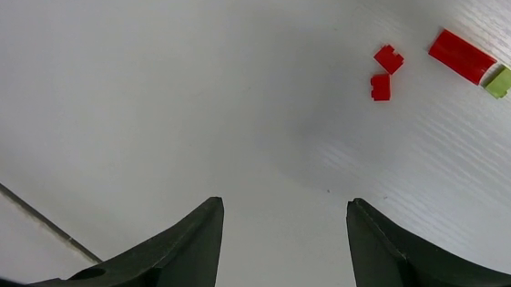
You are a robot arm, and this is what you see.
left or right of the jaws: the small yellow-green plastic brick at [505, 80]
Options: right | left
=> right
Figure out whether the small red plastic brick at [461, 56] lies left or right of the hand.
Options: right | left
=> right
how far ahead of the gripper tips is the small yellow-green plastic brick at [505, 80] along its axis
Options: 6 in | 3 in
=> 3 in
How far does the TCP still need to travel forward to reach the level of the small red plastic brick at [461, 56]?
Options: 6 in | 4 in
=> 4 in
